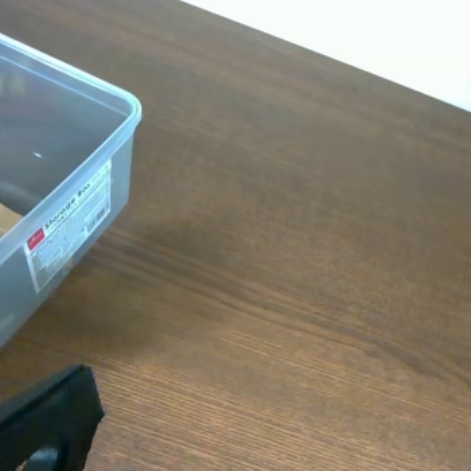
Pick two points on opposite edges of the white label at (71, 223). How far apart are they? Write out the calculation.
Actual span ≈ 7.9 cm
Edge pixels: (29, 270), (111, 180)
Apparent span = √((111 − 29)² + (270 − 180)²) = 122 px
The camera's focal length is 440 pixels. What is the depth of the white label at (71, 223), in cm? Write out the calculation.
Distance from the camera = focal length × actual span ÷ apparent span = 440 × 7.9 ÷ 122 = 28.5 cm
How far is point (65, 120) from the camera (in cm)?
33.5
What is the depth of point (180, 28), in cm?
55.8
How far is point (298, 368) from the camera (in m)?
0.32
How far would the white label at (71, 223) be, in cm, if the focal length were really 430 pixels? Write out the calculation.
Distance from the camera = focal length × actual span ÷ apparent span = 430 × 7.9 ÷ 122 = 27.8 cm
